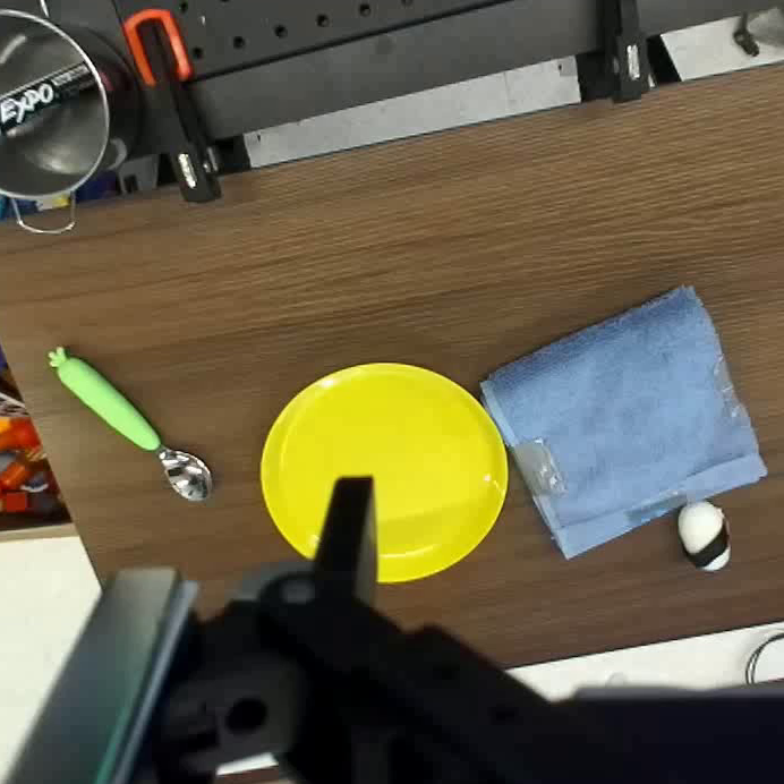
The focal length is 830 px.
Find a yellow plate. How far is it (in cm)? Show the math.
Location: (386, 423)
Endpoints: (270, 431), (500, 508)
Span in pixels = √((500 - 270)² + (508 - 431)²) = 243 px
Physical span ≈ 18.5 cm
Depth = focal length × physical span / span in pixels = 830 × 18.5 / 243 = 63.2 cm
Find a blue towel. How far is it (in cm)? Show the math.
Location: (619, 415)
Endpoints: (520, 470), (728, 379)
Span in pixels = √((728 - 520)² + (470 - 379)²) = 227 px
Physical span ≈ 16.8 cm
Depth = focal length × physical span / span in pixels = 830 × 16.8 / 227 = 61.4 cm
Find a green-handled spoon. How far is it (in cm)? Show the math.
Location: (190, 477)
Endpoints: (56, 350), (208, 495)
Span in pixels = √((208 - 56)² + (495 - 350)²) = 210 px
Physical span ≈ 14.9 cm
Depth = focal length × physical span / span in pixels = 830 × 14.9 / 210 = 58.9 cm
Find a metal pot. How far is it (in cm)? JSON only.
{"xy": [3, 47], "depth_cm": 51.3}
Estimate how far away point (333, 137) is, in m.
1.045
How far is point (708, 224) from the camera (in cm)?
58.5
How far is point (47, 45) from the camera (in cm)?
51.5
